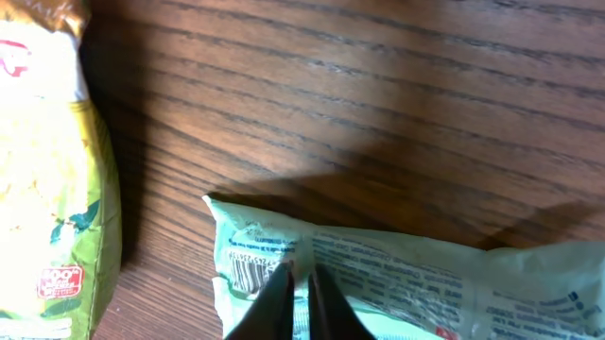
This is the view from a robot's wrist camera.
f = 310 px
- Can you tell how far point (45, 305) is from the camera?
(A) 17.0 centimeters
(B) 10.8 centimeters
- (B) 10.8 centimeters
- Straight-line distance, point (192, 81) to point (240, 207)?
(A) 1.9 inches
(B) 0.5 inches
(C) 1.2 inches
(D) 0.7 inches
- (A) 1.9 inches
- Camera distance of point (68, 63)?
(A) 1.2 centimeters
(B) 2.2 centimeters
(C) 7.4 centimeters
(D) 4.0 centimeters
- (C) 7.4 centimeters
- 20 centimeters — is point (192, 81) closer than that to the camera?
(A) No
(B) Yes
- (B) Yes
